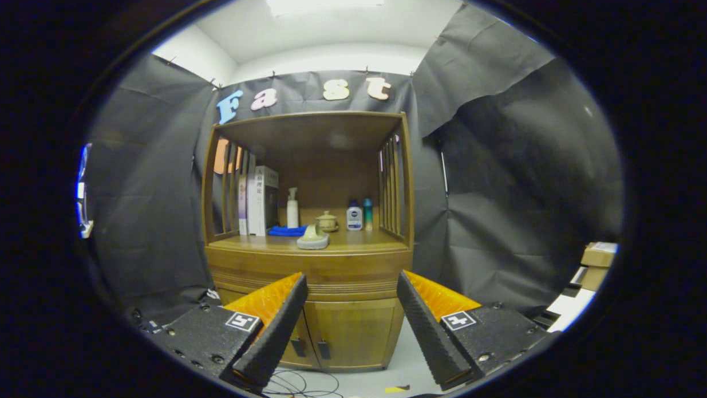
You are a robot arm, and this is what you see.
(1) the depth at point column 467, row 84? Report lengths in inches. A rough figure will do.
Solution: ~23in
(2) the depth at point column 424, row 158? Report lengths in inches. A rough figure will do.
Solution: ~43in
(3) the depth at point column 355, row 228? Report lengths in inches. A rough figure will do.
Solution: ~29in
(4) the depth at point column 474, row 267? Report lengths in inches. A rough figure will do.
Solution: ~29in
(5) the depth at point column 281, row 225? Report lengths in inches. A rough figure will do.
Solution: ~29in
(6) the depth at point column 292, row 251? Report lengths in inches. A rough figure will do.
Solution: ~16in
(7) How far off is point column 356, row 73 from whoever took this picture? Report lengths in inches. A rough figure will do.
Solution: ~49in
(8) how far away is point column 474, row 267 from point column 355, row 228
Report lengths in inches. A rough figure will do.
Solution: ~25in
